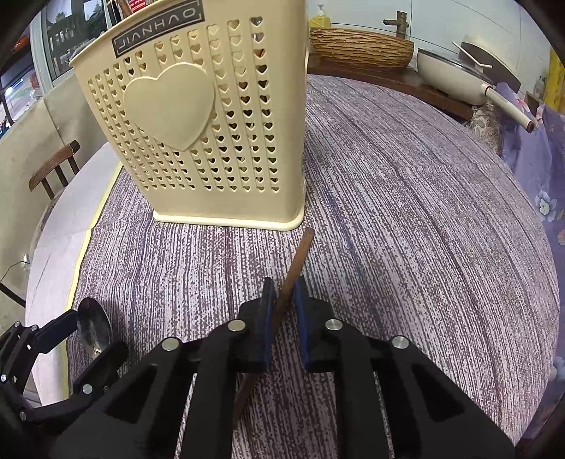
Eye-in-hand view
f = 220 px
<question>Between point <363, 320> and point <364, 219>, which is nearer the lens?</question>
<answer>point <363, 320></answer>
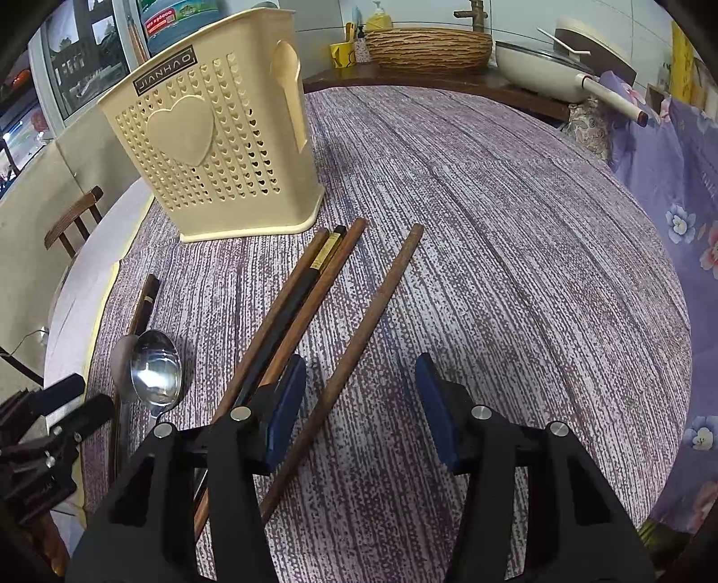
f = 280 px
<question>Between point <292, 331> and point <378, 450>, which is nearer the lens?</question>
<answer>point <378, 450></answer>
